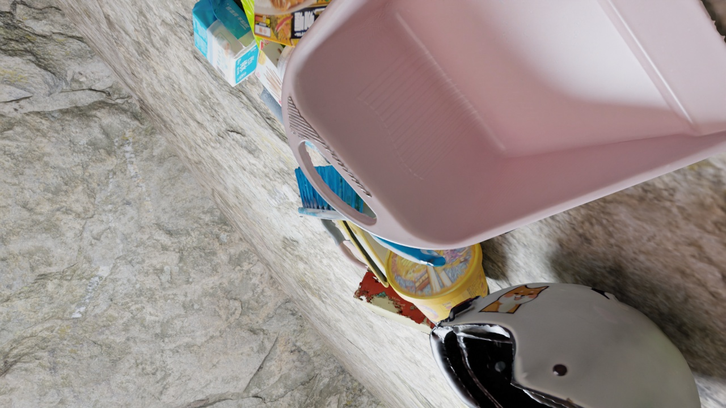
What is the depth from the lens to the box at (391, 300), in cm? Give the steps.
Opposite edges: (359, 282), (428, 333)
Real size across the line of sight ≈ 14.3 cm
Size in the image = √((428 - 359)² + (333 - 282)²) = 86 px
Focal length ≈ 520 px
Distance = focal length × real size / size in the image = 520 × 14.3 / 86 = 86.5 cm
